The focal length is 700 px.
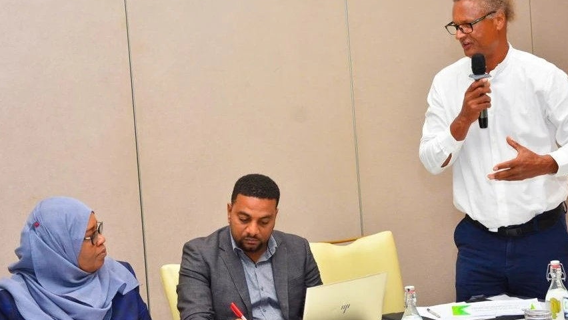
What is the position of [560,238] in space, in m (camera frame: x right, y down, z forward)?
(1.07, 0.31, 2.72)

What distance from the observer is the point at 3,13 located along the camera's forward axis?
3635 mm

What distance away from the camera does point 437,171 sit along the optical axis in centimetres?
291

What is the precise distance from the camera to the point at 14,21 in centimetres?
366

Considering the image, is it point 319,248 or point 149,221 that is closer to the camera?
point 319,248

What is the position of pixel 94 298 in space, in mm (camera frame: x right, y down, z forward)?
(-630, 459, 2341)

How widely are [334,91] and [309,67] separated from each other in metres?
0.22

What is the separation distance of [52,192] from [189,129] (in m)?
0.82

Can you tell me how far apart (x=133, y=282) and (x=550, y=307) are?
1.41 metres

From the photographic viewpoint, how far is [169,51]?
399 centimetres

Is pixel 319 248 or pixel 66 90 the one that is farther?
pixel 66 90

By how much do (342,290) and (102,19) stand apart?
7.70ft

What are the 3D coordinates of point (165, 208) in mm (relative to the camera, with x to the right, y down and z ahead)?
(-667, 271, 3976)

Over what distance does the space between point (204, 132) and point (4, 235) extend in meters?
1.20

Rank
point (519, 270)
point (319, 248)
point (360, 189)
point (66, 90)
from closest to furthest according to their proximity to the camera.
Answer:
point (519, 270), point (319, 248), point (66, 90), point (360, 189)

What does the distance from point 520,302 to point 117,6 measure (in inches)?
103

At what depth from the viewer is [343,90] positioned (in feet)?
14.7

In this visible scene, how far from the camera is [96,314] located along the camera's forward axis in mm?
2293

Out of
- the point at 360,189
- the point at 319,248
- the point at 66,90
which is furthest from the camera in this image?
the point at 360,189

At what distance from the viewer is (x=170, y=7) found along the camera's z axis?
13.1 feet

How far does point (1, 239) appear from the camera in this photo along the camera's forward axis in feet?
11.8

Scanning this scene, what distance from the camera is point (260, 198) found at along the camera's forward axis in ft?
9.01

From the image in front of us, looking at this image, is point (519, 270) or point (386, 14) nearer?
point (519, 270)
